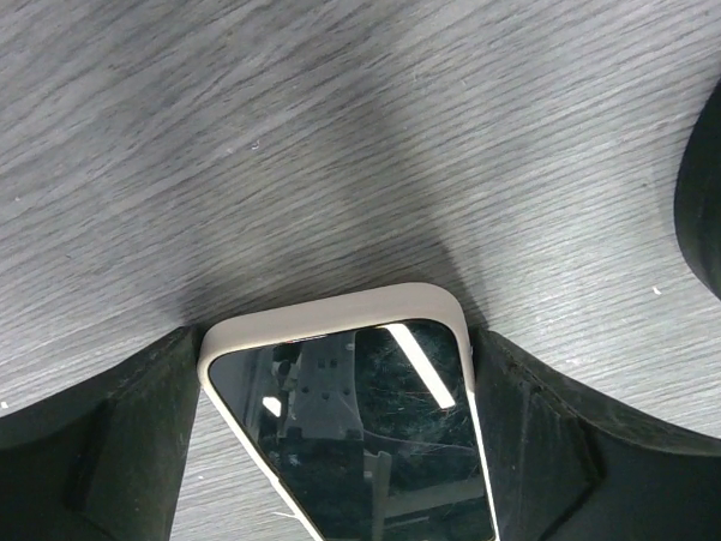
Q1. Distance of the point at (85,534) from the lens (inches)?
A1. Approximately 3 inches

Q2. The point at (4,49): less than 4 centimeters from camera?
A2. Nope

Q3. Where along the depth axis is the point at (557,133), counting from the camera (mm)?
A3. Approximately 111 millimeters

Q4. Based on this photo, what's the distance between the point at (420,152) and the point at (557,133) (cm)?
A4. Approximately 3 centimeters

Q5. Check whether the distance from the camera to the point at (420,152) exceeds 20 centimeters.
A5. Nope

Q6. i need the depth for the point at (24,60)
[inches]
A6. Approximately 4 inches

